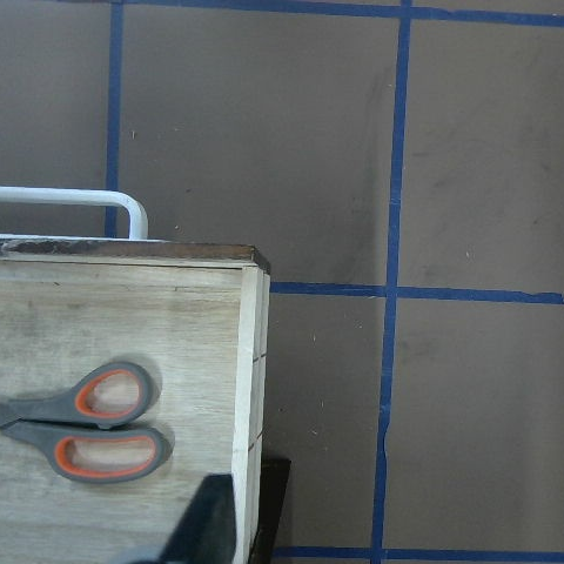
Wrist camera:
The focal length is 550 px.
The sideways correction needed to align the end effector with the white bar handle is 230 mm to the left.
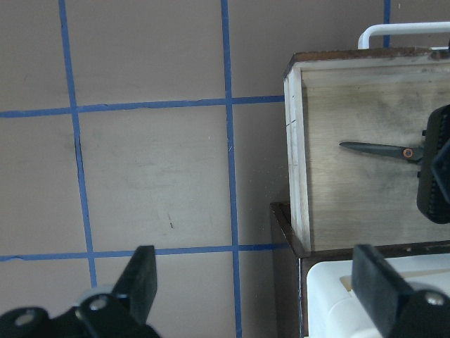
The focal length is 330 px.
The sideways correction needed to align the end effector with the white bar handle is 188 mm to the right.
